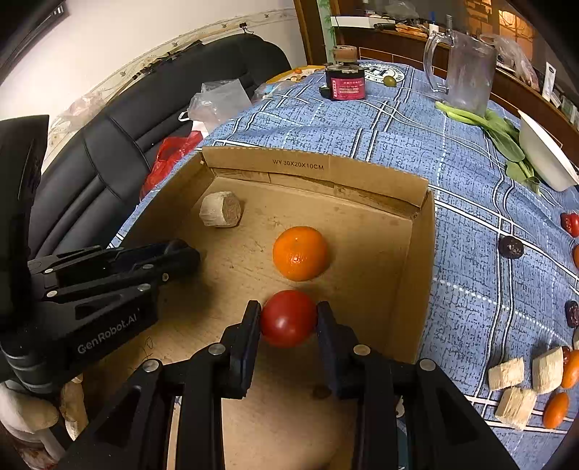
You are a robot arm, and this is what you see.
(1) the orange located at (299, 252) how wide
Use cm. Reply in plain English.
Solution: In reality, the orange located at (299, 252) is 3.5 centimetres wide.
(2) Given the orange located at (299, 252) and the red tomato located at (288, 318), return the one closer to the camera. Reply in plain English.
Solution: Between the orange located at (299, 252) and the red tomato located at (288, 318), the lens is nearest to the red tomato.
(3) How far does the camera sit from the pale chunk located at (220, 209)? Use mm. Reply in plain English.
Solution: Along the camera's viewing axis, the pale chunk located at (220, 209) is 155 millimetres out.
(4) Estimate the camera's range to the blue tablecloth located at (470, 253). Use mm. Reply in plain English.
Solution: The depth of the blue tablecloth located at (470, 253) is 127 millimetres.
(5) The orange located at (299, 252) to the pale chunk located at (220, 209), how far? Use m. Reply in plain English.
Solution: The pale chunk located at (220, 209) lies at a distance from the orange located at (299, 252) of about 0.069 metres.
